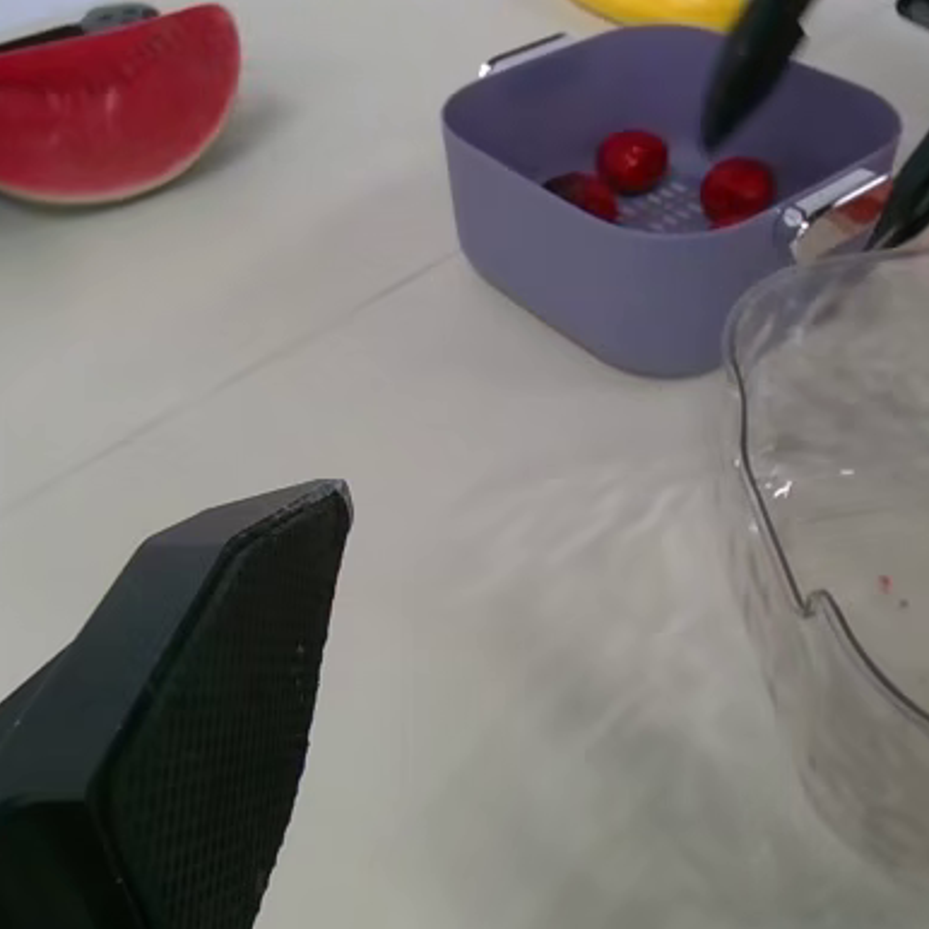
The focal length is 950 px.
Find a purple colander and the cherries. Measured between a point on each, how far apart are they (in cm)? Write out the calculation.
Purple colander: at (612, 273), depth ≈ 31.2 cm
Cherries: at (631, 162), depth ≈ 41.3 cm
Gap in the image plane ≈ 6.7 cm
Depth gap = 41.3 − 31.2 = 10.1 cm
Total distance = √(gap in the image plane² + depth gap²) = √(6.7² + 10.1²) = 12.1 cm
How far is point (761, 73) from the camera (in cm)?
31.8
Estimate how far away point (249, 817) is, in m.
0.072
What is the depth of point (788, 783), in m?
0.227
